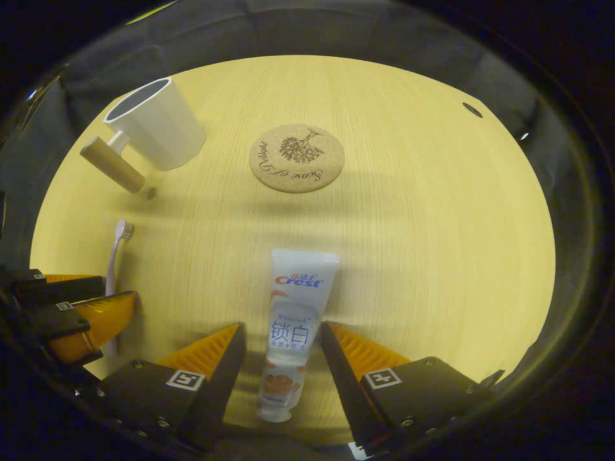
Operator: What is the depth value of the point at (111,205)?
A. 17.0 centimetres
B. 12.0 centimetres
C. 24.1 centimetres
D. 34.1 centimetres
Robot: A
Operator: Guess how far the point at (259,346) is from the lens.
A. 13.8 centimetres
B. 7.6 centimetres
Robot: A
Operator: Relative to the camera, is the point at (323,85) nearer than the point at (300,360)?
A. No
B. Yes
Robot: A
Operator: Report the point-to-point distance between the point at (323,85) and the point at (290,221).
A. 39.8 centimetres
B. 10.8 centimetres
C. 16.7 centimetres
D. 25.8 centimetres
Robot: D
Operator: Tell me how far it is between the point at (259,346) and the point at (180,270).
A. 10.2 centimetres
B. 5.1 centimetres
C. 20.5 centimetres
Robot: A
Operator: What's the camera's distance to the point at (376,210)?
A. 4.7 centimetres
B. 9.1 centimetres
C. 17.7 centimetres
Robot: C
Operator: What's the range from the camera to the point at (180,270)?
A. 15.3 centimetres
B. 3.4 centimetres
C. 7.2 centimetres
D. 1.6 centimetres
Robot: A
